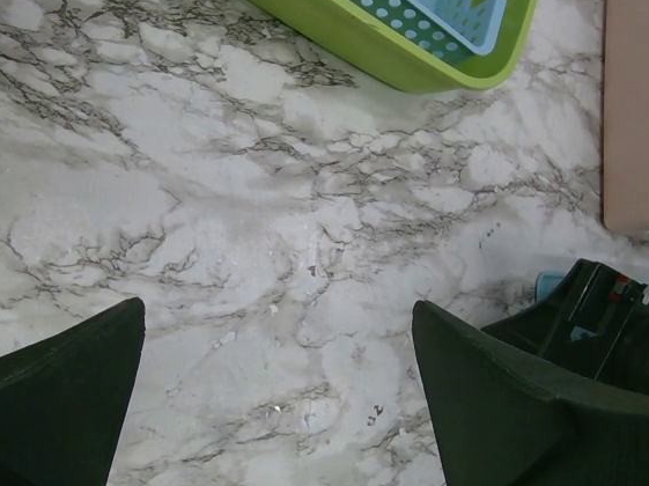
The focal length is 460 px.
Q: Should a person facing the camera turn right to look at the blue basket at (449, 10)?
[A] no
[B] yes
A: A
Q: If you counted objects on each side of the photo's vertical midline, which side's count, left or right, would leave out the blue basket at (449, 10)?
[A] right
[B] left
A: B
